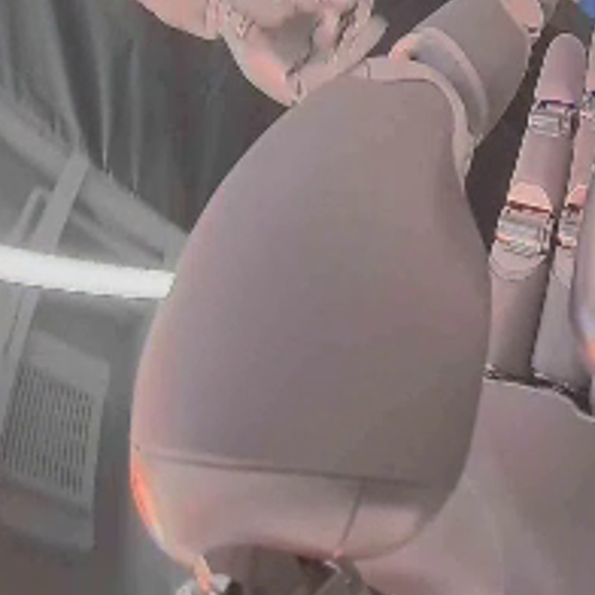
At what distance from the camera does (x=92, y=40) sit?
1311 mm

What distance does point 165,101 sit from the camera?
1454 millimetres

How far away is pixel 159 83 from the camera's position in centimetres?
139.5

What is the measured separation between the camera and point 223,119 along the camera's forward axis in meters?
1.506
